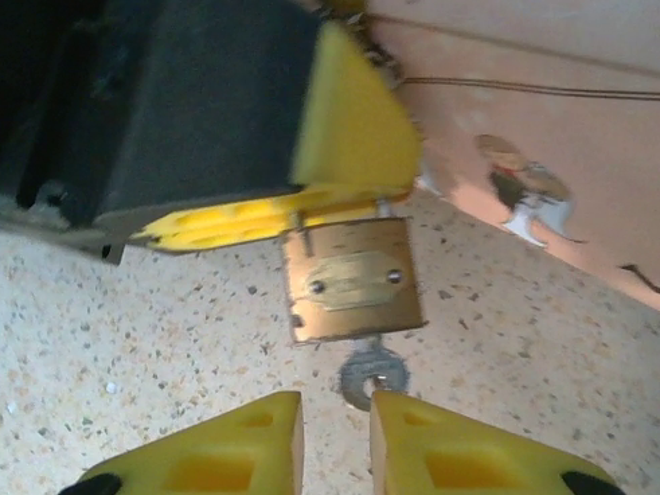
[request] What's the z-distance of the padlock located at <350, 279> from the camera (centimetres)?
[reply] 11.8 centimetres
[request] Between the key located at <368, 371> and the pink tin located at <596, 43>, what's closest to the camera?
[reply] the pink tin
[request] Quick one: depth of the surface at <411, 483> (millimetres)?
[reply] 64 millimetres
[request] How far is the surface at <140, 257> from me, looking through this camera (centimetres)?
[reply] 22.1 centimetres
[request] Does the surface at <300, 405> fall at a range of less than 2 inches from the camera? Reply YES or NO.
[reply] NO
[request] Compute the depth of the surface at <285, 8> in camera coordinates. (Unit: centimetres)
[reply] 10.2 centimetres
